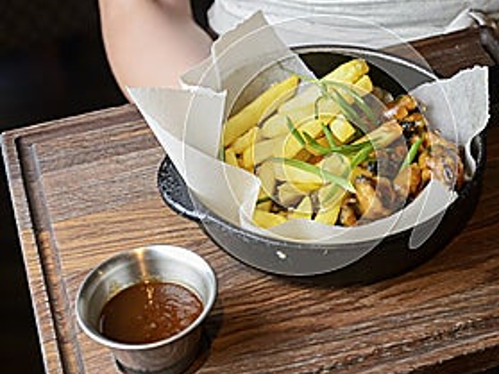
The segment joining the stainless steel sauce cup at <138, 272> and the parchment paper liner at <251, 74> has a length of 14.0 cm.
